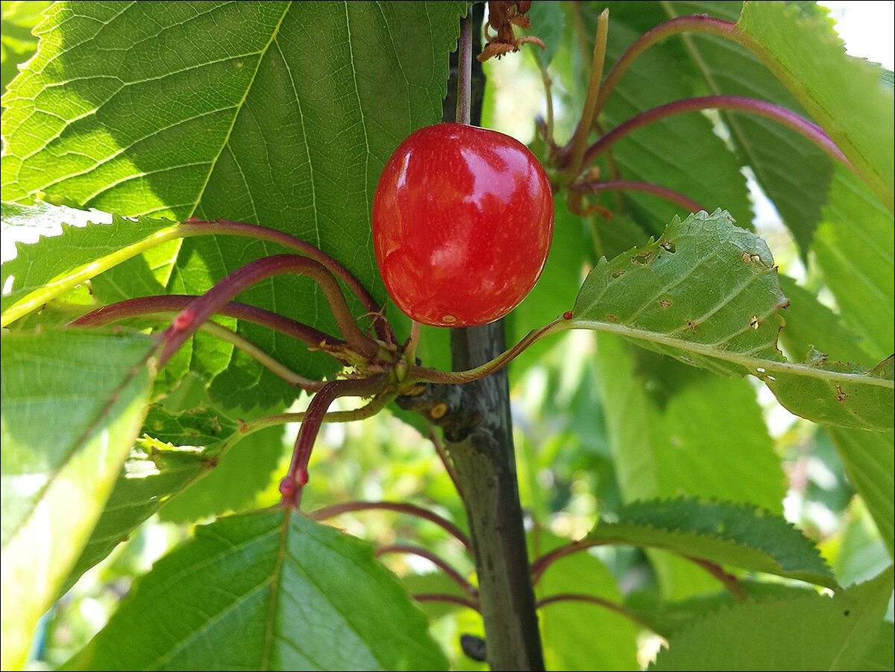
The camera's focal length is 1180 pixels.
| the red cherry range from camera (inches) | 5.1 |
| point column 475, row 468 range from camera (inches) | 6.6 |
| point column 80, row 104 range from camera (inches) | 5.7 |
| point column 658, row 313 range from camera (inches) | 5.2 |
